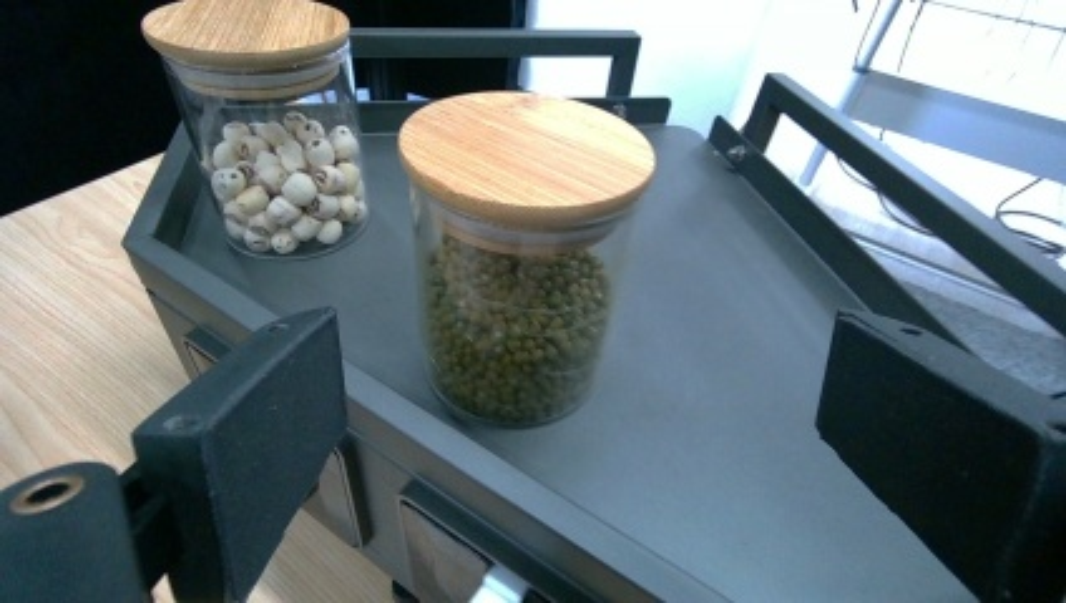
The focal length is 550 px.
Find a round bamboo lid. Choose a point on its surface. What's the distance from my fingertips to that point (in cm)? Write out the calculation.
Where the fingertips would meet: at (574, 332), depth ≈ 11.2 cm
Round bamboo lid: at (531, 162), depth ≈ 13.4 cm
Forward = object depth − fingertip depth = 13.4 − 11.2 = 2.2 cm
Right of the fingertips ≈ -0.9 cm
Down from the fingertips ≈ -4.1 cm
Distance = √(forward² + right² + down²) = √(2.2² + (-0.9)² + (-4.1)²) = 4.7 cm
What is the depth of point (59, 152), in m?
0.97
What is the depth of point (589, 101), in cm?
33.9
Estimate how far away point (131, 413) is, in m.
0.31
